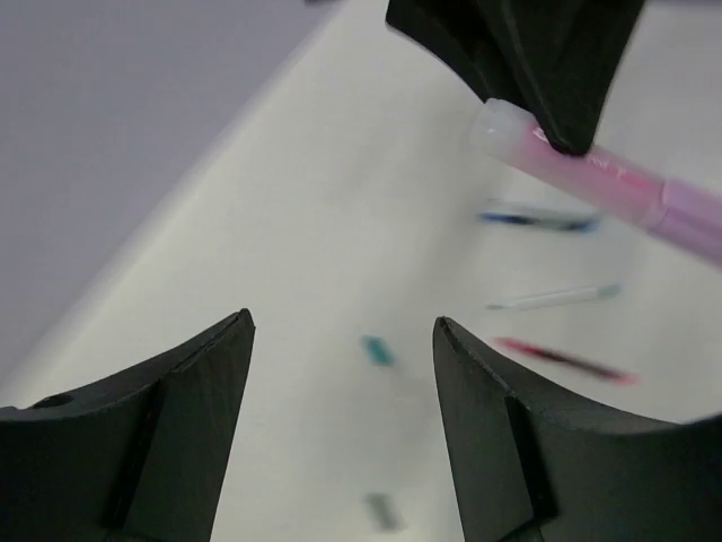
After a quarter turn clockwise of the image, which of the pink pen @ <675, 211> or the red pen @ <605, 373> lies closer to the right edge?
[1] the red pen [2] the pink pen
[2] the pink pen
As the camera sees it, are both 'the gripper isn't left of the pink pen @ <675, 211>' and 'the pink pen @ <675, 211> isn't right of the gripper' true?
[1] no [2] yes
[1] no
Would shoving the red pen @ <605, 373> leftward bring it closer to the middle of the picture?
[1] yes [2] no
[1] yes
Where, left or right, would the red pen @ <605, 373> be in a left-right mirrored copy of the picture?
[1] right [2] left
[2] left
